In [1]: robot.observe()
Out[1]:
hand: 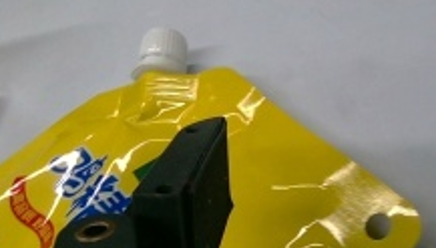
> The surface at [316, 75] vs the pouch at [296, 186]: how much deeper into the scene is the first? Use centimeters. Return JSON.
{"value_cm": 3.0}
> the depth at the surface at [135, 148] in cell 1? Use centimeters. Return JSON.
{"value_cm": 16.7}
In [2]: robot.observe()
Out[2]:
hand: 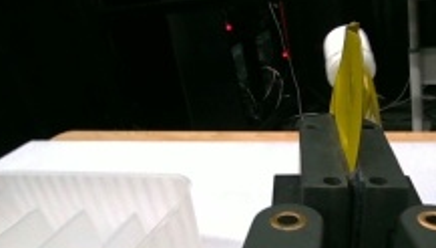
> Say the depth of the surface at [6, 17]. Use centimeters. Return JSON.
{"value_cm": 145.1}
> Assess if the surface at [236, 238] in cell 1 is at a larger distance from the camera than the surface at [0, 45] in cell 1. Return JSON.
{"value": false}
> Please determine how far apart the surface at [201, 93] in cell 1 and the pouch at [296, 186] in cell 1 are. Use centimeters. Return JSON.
{"value_cm": 5.6}
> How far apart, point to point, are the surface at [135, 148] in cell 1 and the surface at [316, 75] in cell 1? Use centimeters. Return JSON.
{"value_cm": 7.3}
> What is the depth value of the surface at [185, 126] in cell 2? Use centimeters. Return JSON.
{"value_cm": 171.2}
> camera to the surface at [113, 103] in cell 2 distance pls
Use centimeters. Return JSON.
{"value_cm": 168.5}
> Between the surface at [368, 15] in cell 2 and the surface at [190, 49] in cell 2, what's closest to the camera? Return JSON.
{"value": "surface at [190, 49] in cell 2"}
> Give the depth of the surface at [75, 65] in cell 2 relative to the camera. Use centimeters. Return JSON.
{"value_cm": 164.7}
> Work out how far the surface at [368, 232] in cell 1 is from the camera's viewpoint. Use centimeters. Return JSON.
{"value_cm": 12.1}
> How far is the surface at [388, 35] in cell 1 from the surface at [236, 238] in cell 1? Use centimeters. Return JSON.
{"value_cm": 9.5}
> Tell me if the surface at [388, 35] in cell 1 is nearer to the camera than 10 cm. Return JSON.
{"value": false}
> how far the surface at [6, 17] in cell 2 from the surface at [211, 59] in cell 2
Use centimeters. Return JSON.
{"value_cm": 66.0}
